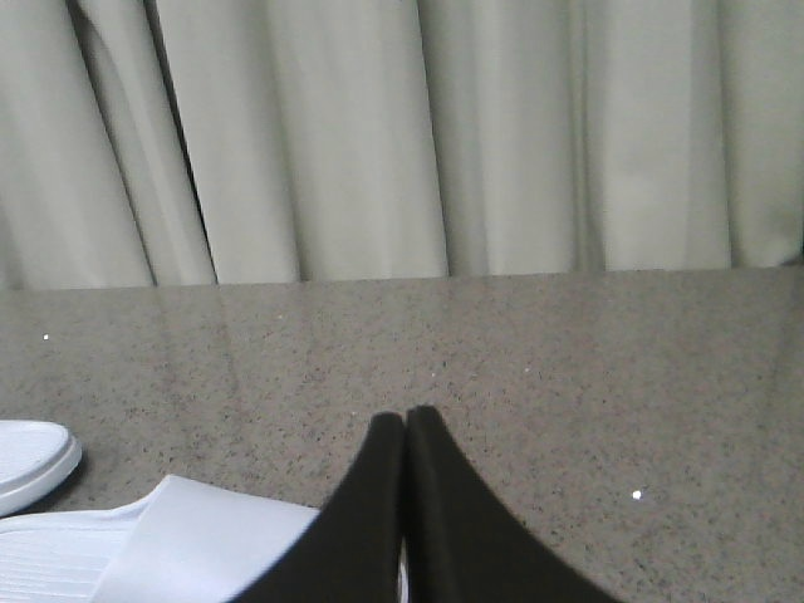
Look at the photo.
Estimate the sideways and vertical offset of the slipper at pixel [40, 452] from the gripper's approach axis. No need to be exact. left 226 mm / down 161 mm
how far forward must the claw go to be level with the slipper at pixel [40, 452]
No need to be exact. approx. 231 mm
